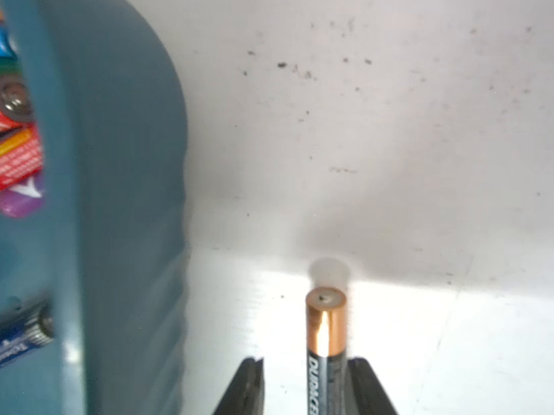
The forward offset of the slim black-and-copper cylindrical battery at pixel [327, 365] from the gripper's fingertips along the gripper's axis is 0.4 inches.
